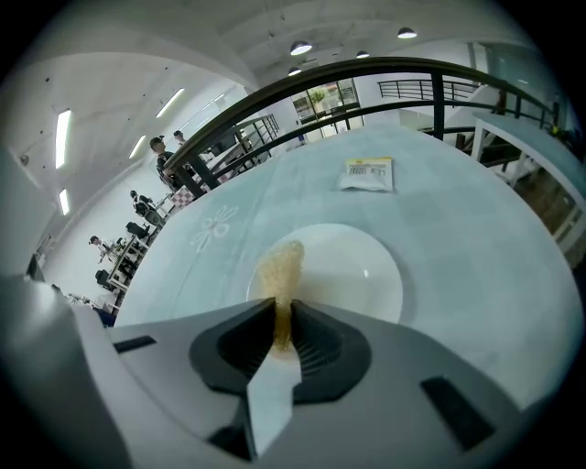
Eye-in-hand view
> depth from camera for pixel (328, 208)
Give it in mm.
approximately 201 millimetres
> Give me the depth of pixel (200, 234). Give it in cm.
approximately 33.3 centimetres
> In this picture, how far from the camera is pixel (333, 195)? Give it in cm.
approximately 21.4 centimetres
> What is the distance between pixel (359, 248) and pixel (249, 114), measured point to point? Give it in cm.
approximately 69.3 centimetres
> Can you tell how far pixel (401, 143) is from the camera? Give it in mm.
approximately 232 millimetres
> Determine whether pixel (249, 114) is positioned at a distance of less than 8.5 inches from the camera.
no
